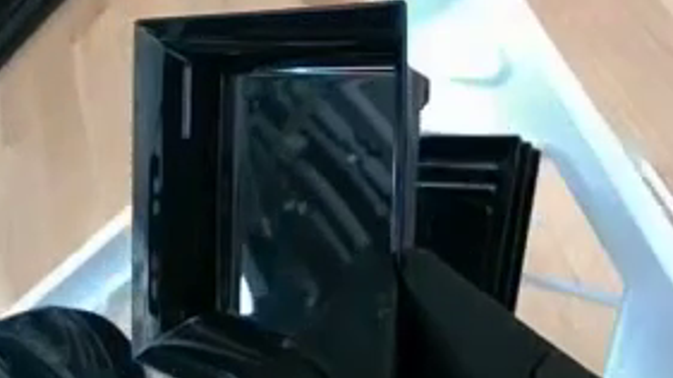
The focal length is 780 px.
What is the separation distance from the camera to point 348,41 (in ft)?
0.38

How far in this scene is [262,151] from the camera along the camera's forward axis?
5.04 inches

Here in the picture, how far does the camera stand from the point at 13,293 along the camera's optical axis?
20.84 inches

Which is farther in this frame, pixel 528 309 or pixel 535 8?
pixel 535 8

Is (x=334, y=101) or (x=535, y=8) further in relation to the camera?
(x=535, y=8)

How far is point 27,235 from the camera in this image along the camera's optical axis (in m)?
0.54

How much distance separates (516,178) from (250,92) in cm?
4.8

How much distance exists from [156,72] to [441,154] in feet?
0.17

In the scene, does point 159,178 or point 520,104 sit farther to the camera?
point 520,104

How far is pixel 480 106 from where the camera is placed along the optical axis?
16.9cm

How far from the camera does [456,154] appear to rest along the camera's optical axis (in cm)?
14.0

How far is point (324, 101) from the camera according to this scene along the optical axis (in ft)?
0.40

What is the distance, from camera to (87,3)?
1.890 ft

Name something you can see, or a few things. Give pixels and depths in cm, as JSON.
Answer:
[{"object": "square plate", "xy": [281, 206], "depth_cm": 12.6}]

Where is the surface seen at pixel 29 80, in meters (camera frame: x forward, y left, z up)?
(0.599, 0.240, 0.086)

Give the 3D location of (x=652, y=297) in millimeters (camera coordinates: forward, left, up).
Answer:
(133, -53, -18)

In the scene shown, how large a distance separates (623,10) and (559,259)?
0.342 feet
